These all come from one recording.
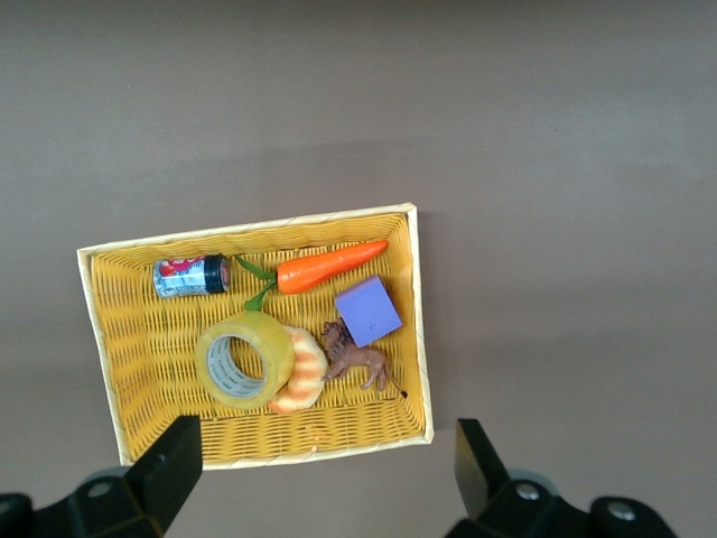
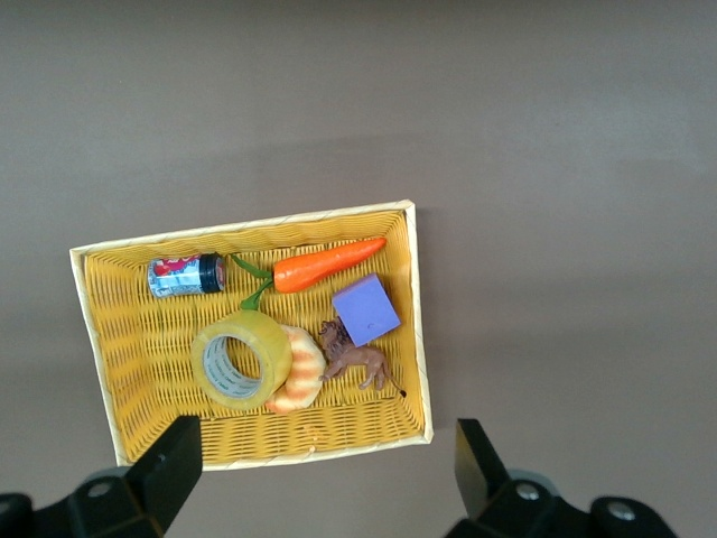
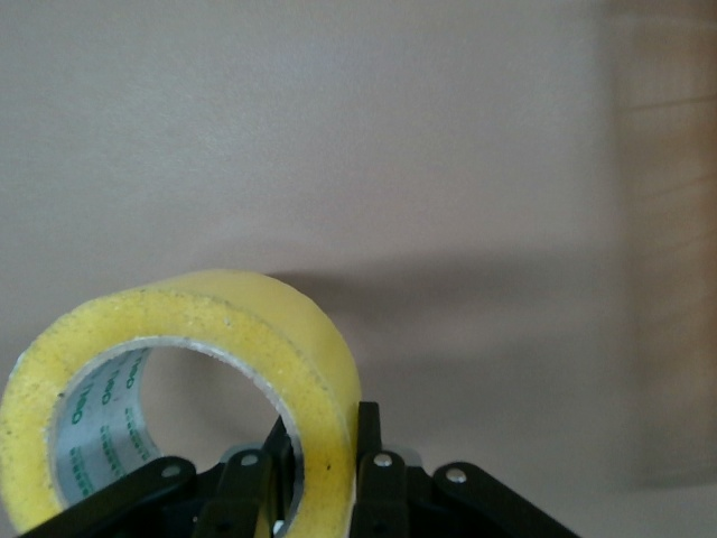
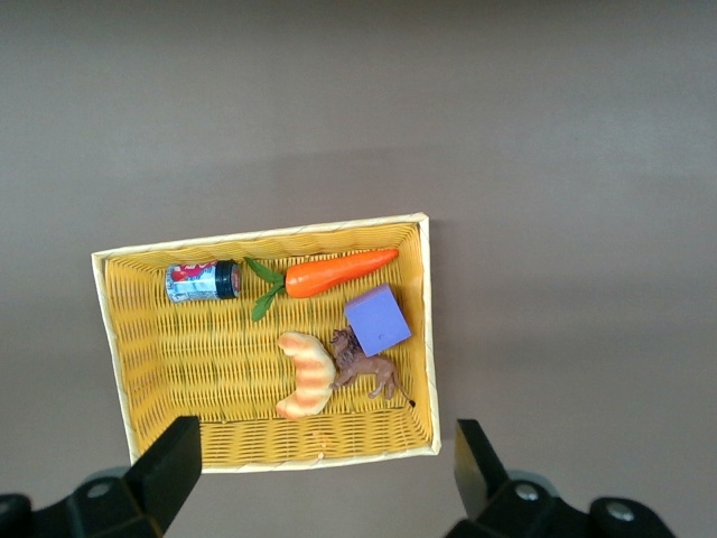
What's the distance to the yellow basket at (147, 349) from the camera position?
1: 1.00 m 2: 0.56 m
2
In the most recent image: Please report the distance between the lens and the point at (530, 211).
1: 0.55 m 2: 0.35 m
1
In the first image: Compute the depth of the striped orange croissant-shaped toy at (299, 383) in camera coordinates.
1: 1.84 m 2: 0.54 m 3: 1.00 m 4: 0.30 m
2
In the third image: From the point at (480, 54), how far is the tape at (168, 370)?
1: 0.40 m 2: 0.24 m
2
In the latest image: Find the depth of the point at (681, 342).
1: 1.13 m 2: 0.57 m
2
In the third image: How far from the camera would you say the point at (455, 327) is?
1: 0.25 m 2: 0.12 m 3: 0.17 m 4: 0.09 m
1
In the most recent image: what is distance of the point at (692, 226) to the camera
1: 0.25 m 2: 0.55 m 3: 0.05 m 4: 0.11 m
2
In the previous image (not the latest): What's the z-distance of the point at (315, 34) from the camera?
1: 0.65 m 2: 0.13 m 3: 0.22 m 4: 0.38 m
3
